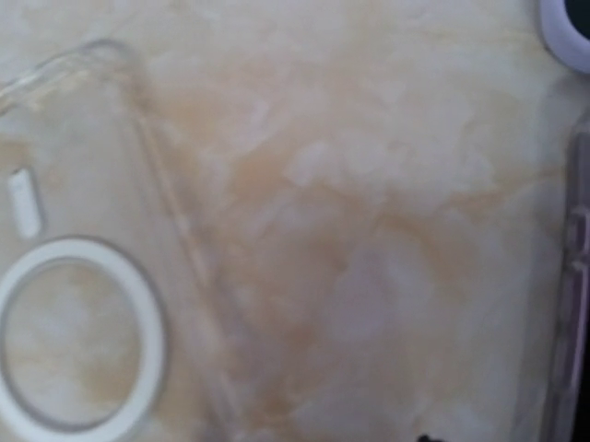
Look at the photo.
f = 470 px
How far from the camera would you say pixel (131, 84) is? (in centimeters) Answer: 12.5 cm
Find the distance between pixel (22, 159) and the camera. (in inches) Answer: 4.9 in
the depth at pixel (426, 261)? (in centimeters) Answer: 10.7 cm
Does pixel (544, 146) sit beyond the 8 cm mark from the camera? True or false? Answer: true
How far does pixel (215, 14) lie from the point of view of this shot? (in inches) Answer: 5.0 in
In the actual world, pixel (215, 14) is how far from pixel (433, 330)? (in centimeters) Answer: 10.2 cm
